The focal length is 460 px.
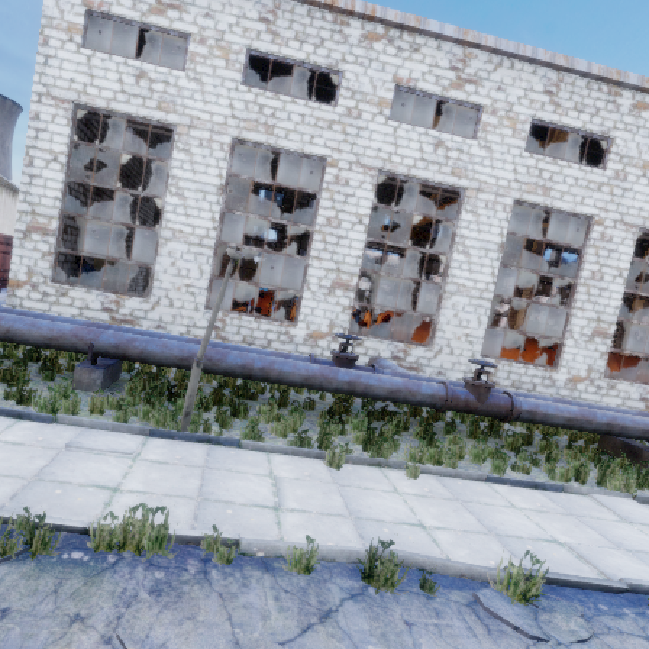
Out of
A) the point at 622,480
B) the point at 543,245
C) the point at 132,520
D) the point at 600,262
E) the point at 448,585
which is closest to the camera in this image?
the point at 132,520

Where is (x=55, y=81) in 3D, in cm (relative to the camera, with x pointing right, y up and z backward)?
(-754, 676, -1258)

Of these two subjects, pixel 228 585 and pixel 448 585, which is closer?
pixel 228 585

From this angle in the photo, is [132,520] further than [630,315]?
No

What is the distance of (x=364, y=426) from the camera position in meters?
9.37

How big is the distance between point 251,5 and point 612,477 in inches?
590

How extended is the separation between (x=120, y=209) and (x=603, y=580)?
74.1ft

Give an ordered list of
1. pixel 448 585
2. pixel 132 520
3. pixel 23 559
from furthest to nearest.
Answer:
pixel 448 585 → pixel 132 520 → pixel 23 559

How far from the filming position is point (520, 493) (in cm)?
838

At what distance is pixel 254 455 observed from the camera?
7.56 m

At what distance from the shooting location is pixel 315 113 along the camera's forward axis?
45.8 feet

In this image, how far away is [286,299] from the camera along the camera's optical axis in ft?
107

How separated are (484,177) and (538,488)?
32.7ft

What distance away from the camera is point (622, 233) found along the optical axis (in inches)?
633

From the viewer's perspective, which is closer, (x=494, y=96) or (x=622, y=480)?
(x=622, y=480)

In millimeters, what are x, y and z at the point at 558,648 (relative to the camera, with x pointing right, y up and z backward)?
(2115, -2961, -4328)

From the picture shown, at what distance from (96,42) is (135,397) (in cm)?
1379

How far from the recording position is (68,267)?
16382 millimetres

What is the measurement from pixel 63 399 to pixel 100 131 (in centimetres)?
1387

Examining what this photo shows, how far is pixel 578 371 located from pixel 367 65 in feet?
39.4

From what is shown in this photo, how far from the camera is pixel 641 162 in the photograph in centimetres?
1598

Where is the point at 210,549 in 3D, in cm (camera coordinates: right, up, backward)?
(-118, -231, -462)

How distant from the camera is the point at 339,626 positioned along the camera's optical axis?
396 centimetres
